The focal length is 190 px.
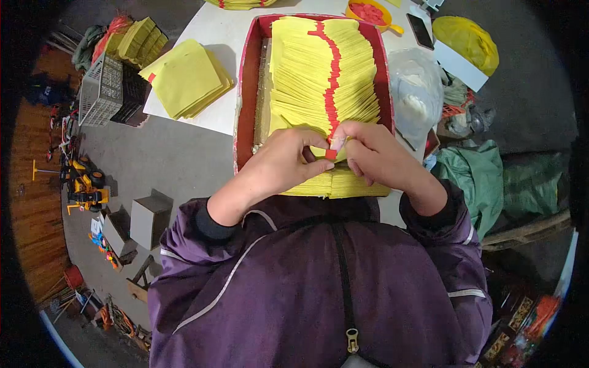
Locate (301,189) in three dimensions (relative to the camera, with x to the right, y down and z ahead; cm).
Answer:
(0.5, 1.0, 27.4)

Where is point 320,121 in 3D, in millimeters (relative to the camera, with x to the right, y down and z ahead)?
(36, -95, 278)

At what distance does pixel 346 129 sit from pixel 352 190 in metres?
0.099

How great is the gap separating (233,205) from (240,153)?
140mm

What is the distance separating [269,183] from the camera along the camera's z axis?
21.3 centimetres

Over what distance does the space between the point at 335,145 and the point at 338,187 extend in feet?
0.218

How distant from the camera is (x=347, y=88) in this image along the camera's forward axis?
0.274m

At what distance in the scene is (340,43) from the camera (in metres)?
0.272

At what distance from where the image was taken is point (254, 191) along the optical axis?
210 millimetres

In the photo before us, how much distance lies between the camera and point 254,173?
0.681 feet

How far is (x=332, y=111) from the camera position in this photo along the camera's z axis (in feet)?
0.915

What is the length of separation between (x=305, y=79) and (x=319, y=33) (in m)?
0.117

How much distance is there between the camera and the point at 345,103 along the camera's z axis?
27.6 cm

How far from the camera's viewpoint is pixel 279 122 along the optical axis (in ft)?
0.941

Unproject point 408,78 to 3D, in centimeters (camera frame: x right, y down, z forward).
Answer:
(31.2, -29.4, 40.2)

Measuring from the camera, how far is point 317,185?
281 mm
